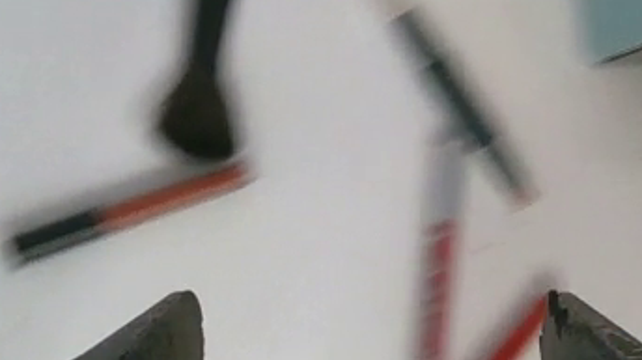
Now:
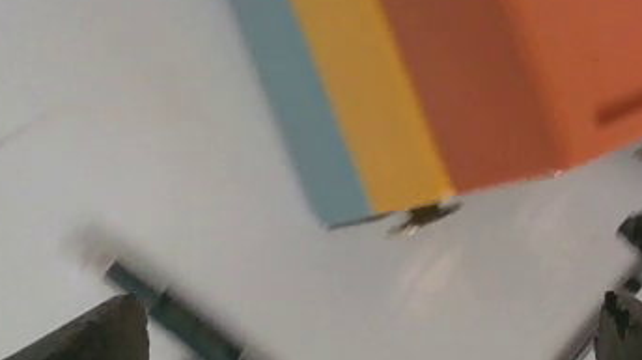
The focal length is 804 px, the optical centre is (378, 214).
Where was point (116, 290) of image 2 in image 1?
[392, 43]
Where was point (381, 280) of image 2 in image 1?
[630, 120]
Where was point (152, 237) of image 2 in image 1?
[437, 5]
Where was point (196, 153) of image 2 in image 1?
out of view
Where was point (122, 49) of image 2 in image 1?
out of view
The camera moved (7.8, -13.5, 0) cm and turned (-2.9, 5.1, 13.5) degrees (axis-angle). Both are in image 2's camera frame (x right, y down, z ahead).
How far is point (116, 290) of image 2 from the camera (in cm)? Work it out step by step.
Same point in image 1: (392, 43)
Lens distortion: small
Without the rotation = (392, 43) rotated by (2.9, -5.1, -13.5) degrees = (275, 9)
Disparity in y = 9 − 290 = -281 px
Pixels from centre = 9 − 214 = -205 px
Depth = (focal length × move down − pixels from centre × move ahead) / disparity = (804 × (-13.5) − (-205) × 0) / (-281) = (-10854 − 0) / (-281) = -10854 / (-281) = 38.6 cm
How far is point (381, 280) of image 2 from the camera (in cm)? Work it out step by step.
Same point in image 1: (630, 120)
Lens distortion: small
Without the rotation = (630, 120) rotated by (2.9, -5.1, -13.5) degrees = (523, 34)
Disparity in y = 34 − 280 = -246 px
Pixels from centre = 34 − 214 = -180 px
Depth = (focal length × move down − pixels from centre × move ahead) / disparity = (804 × (-13.5) − (-180) × 0) / (-246) = (-10854 − 0) / (-246) = -10854 / (-246) = 44.1 cm
